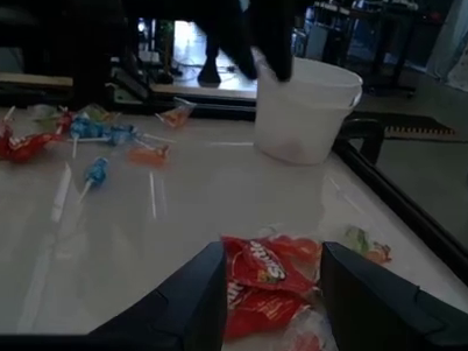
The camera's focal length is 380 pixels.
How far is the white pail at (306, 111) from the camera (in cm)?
48.6
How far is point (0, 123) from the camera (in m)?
0.453
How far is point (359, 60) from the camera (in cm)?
460.0
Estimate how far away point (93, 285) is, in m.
0.283
